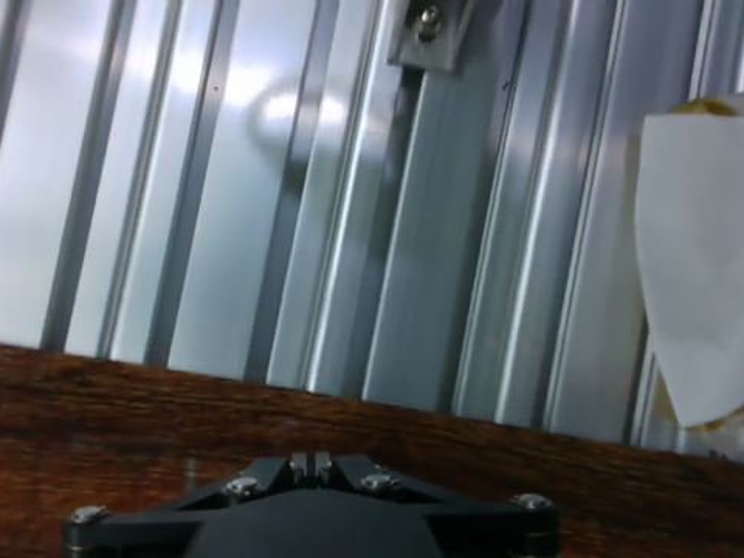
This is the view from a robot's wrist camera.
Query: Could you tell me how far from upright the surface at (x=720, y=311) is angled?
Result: 40°
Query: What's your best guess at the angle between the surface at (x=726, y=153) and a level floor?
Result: 30°
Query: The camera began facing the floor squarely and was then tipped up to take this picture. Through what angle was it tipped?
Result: 10°
